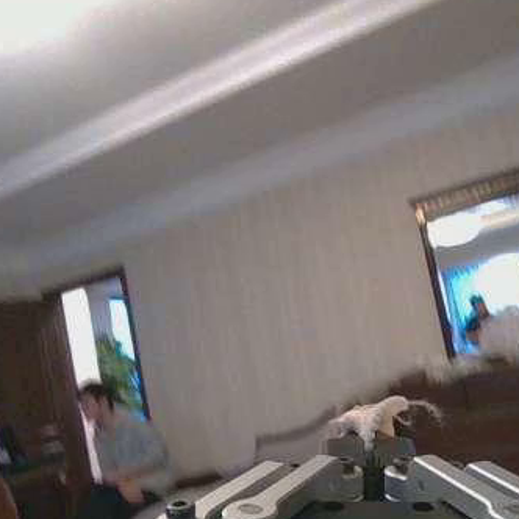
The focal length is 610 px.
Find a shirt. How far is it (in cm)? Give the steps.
Location: (130, 444)
Edges: (96, 433), (171, 472)
Size in pixels = √((171 − 96)² + (472 − 433)²) = 85 px
Actual size ≈ 54.1 cm
Depth = focal length × actual size / size in pixels = 610 × 54.1 / 85 = 388.2 cm
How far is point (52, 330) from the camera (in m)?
5.02
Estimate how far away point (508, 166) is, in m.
3.49
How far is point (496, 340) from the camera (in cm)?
320.2
